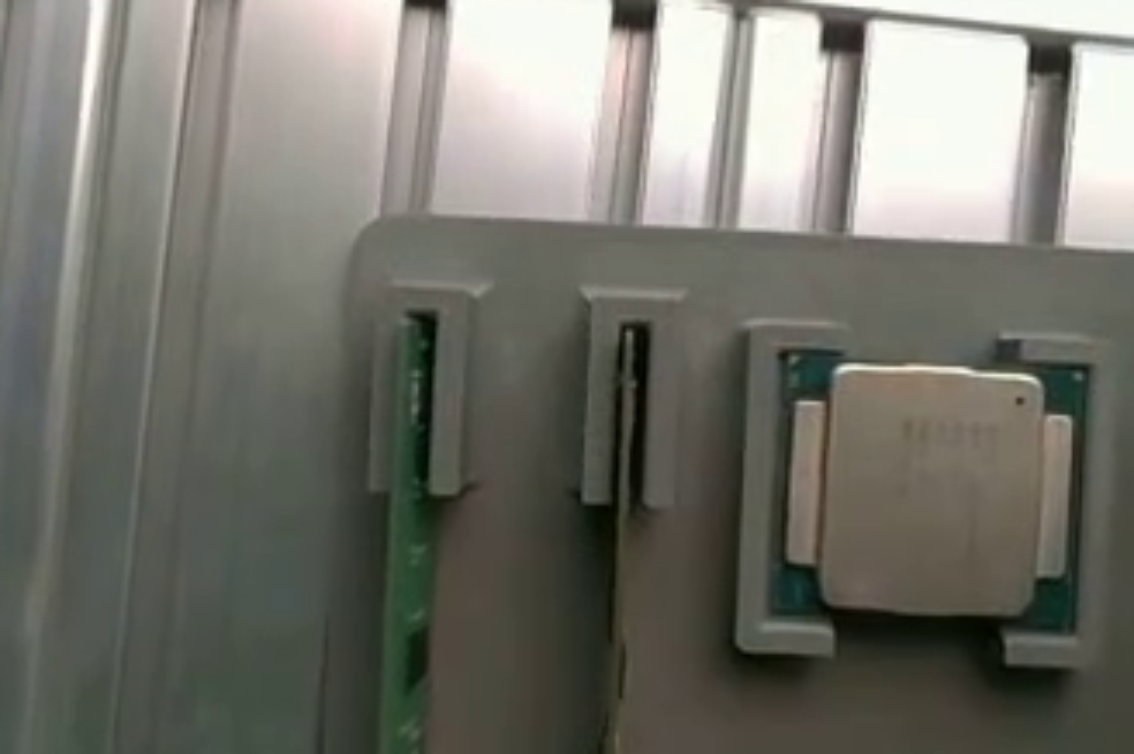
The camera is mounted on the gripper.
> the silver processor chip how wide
~39 millimetres.
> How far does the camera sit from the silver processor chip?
~236 millimetres.
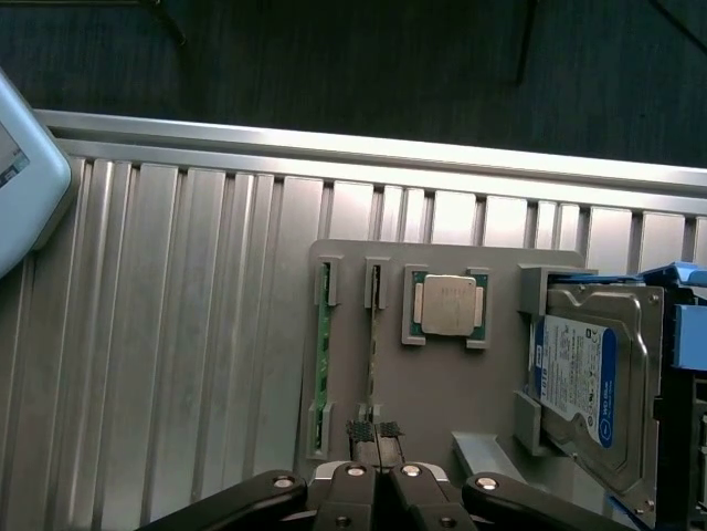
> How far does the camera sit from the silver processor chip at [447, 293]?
~316 millimetres.
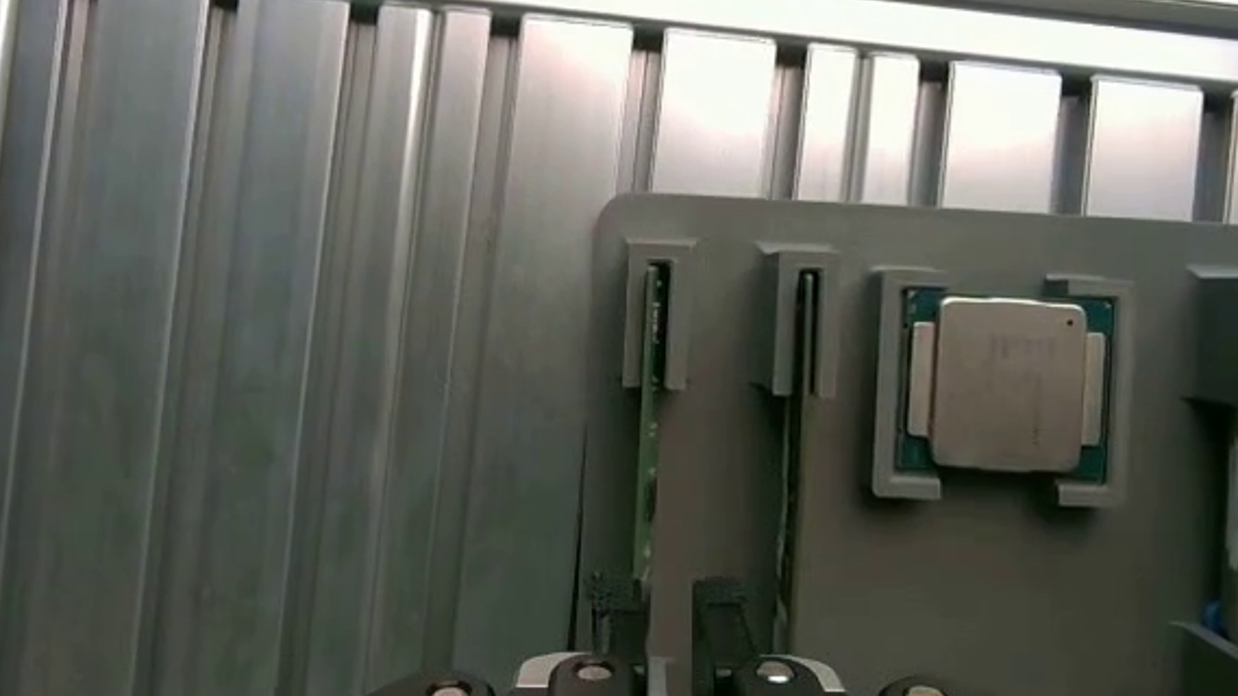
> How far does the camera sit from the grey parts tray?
~226 millimetres.
